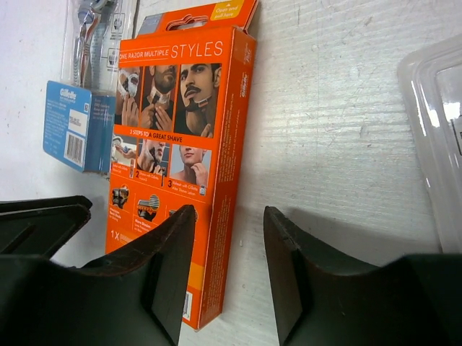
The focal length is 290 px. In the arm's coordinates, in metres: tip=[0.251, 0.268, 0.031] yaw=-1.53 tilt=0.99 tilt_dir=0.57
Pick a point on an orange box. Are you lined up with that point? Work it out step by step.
Orange box: pixel (185, 75)
Going straight down, the gripper lands at: (251, 201)
Error right in the picture ≈ -0.030 m
Error up in the picture ≈ 0.073 m
Picture right, in the arm's axes = (cos(yaw), sin(yaw)) = (cos(-1.53), sin(-1.53)) = (0.041, -0.999)
Picture up, in the arm's axes = (-sin(yaw), cos(yaw)) = (0.999, 0.041)
Move = error right × picture right + error up × picture up = -0.030 × (0.041, -0.999) + 0.073 × (0.999, 0.041) = (0.072, 0.033) m
Target = tip + move = (0.251, 0.268) + (0.072, 0.033) = (0.323, 0.301) m
Distance to move = √(0.072² + 0.033²) = 0.079 m
Lined up (within 0.02 m)? 0.079 ≥ 0.02, so no
